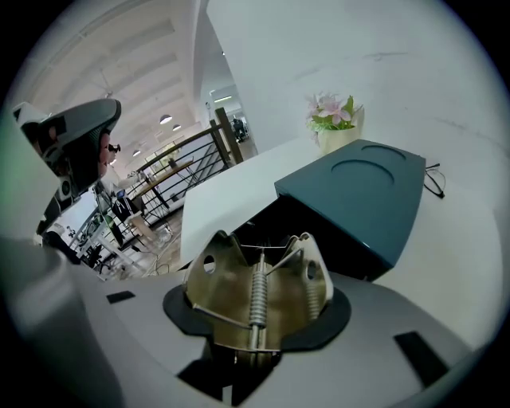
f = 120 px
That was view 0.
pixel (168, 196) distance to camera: 202 cm.
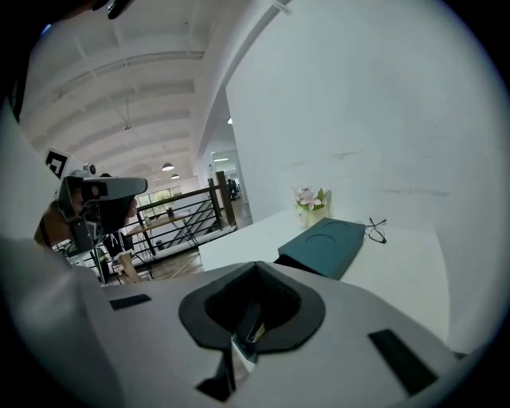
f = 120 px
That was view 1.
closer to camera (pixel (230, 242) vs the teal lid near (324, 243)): The teal lid near (324, 243).
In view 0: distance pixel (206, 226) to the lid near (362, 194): 28 cm.
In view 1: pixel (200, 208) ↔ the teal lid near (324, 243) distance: 231 cm.
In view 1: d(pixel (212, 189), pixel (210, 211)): 45 cm.
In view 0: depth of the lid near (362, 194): 10 cm.
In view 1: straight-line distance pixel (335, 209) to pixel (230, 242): 53 cm.
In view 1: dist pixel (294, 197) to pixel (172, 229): 237 cm.
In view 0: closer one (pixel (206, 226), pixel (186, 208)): Pixel (206, 226).
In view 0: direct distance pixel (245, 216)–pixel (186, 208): 23 cm.
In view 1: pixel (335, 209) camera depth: 52 cm.
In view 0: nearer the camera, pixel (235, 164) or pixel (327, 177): Pixel (327, 177).
